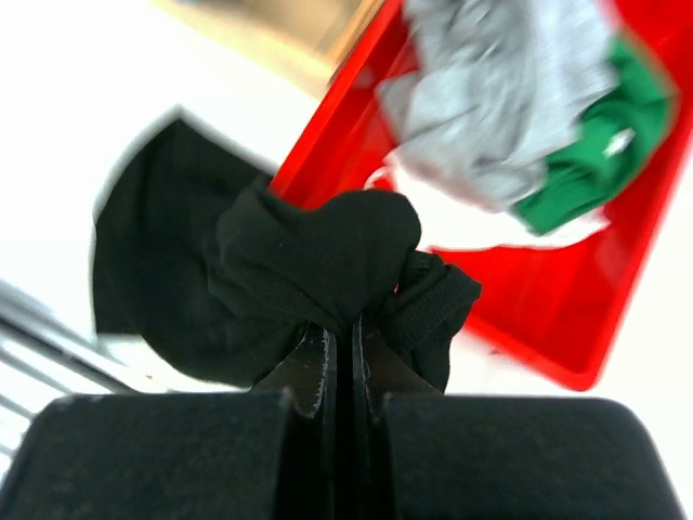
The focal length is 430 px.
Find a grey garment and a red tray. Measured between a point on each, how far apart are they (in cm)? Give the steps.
Grey garment: at (501, 89), depth ≈ 29.8 cm
Red tray: at (549, 308), depth ≈ 40.1 cm
Offset in the image plane ≈ 18.4 cm
Depth offset = 40.1 - 29.8 = 10.3 cm
Distance = sqrt(offset in the image plane^2 + depth offset^2) = sqrt(18.4^2 + 10.3^2) = 21.1 cm
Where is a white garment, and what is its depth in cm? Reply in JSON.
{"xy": [480, 230], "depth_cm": 39.4}
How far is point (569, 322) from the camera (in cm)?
37.6
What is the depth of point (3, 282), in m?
0.368
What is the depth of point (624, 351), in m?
0.405
